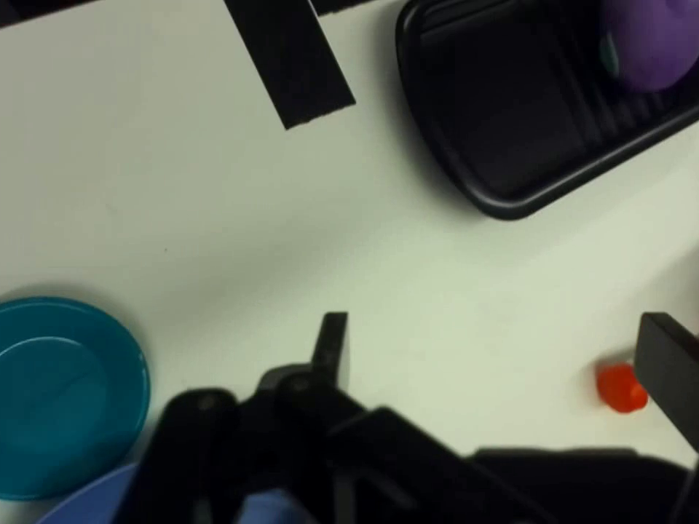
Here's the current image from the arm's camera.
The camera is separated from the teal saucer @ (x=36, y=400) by 27.7 centimetres.
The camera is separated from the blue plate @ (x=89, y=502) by 26.4 centimetres.
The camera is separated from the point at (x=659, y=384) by 14.0 centimetres.
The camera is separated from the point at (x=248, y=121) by 31.8 centimetres.
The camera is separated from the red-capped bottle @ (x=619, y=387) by 35.0 centimetres.
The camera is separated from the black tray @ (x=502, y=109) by 36.2 centimetres.
